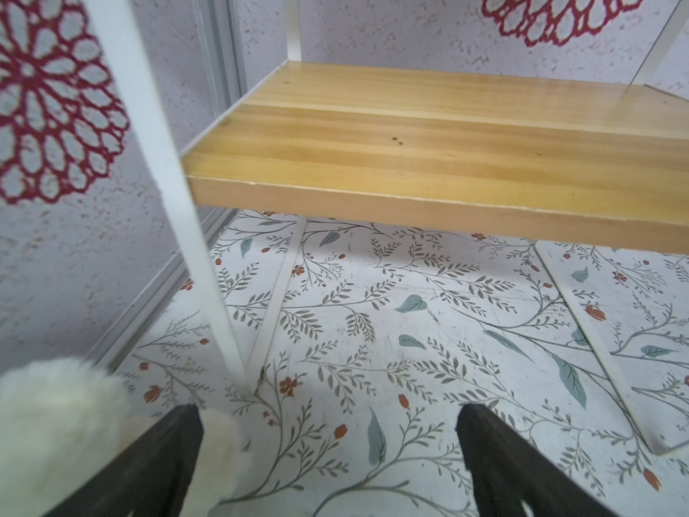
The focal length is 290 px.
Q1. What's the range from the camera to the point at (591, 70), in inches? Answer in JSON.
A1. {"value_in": 13.3}

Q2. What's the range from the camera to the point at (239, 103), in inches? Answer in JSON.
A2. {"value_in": 6.2}

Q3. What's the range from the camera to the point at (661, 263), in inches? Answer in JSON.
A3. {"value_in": 12.9}

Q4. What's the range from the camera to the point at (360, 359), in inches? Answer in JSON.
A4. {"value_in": 9.0}

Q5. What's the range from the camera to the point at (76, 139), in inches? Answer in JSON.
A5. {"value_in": 9.0}

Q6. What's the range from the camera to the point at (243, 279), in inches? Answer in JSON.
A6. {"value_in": 11.0}

